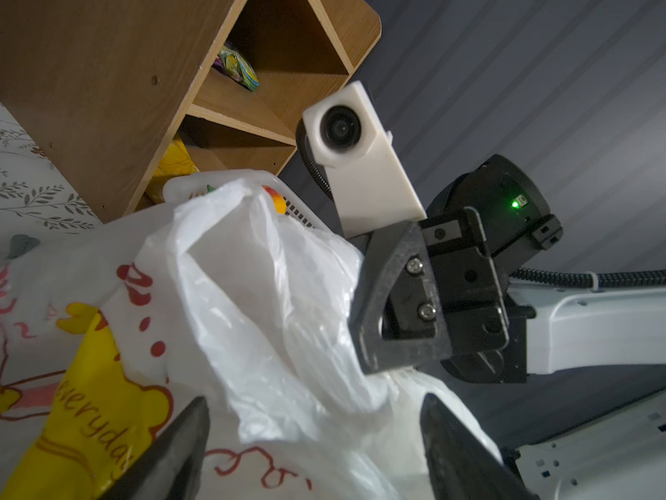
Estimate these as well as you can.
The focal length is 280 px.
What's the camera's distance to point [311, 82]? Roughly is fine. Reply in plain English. I'd estimate 518 millimeters.
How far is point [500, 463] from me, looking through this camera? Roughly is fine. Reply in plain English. 69 millimeters or so.
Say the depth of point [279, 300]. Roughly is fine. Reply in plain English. Roughly 84 millimeters from the viewpoint.
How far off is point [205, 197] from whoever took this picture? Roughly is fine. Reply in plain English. 84 millimeters.
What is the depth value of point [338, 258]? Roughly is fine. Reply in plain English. The depth is 101 millimeters.
